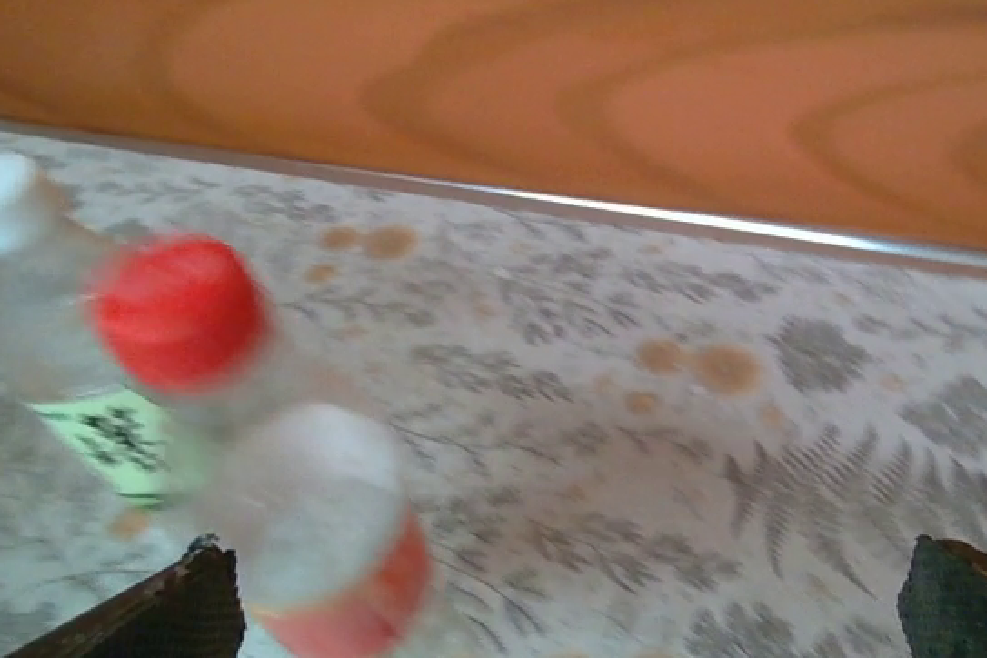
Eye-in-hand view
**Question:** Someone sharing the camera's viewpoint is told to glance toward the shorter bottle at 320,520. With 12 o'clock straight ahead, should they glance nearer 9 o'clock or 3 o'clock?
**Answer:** 9 o'clock.

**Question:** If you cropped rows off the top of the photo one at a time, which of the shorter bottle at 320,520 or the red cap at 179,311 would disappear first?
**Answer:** The red cap.

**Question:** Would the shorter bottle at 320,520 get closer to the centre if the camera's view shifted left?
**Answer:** Yes.

